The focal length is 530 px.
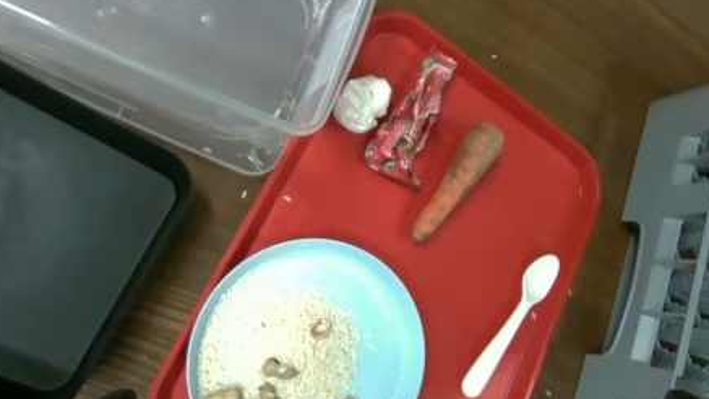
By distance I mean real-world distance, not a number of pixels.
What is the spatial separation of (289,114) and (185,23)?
103 mm

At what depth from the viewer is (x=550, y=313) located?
487 millimetres

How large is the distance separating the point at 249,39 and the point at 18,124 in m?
0.173

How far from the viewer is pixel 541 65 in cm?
54.3

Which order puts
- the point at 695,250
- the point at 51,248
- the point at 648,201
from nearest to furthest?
1. the point at 51,248
2. the point at 695,250
3. the point at 648,201

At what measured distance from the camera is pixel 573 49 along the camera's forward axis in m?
0.562

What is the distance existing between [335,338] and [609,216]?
12.99 inches

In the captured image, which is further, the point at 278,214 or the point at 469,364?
the point at 469,364

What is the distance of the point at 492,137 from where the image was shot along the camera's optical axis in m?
0.467

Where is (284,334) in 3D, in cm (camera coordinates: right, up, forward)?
(-5.2, -10.4, 40.4)

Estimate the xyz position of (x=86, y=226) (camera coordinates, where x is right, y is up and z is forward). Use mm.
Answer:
(-184, -19, 382)

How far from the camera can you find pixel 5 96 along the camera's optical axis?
379 millimetres

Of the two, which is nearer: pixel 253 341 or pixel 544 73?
pixel 253 341

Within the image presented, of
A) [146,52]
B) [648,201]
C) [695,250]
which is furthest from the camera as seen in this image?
[648,201]

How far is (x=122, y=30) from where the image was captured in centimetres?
41.1

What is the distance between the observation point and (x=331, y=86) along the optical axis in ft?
1.144

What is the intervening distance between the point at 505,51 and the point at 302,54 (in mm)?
213

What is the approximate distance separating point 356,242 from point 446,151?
0.406 ft

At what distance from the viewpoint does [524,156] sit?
1.693 ft

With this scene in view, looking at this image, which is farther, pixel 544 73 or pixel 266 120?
pixel 544 73

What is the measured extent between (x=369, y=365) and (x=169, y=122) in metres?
0.242

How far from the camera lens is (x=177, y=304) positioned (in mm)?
393

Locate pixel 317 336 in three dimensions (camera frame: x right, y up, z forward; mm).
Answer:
(-28, -107, 411)
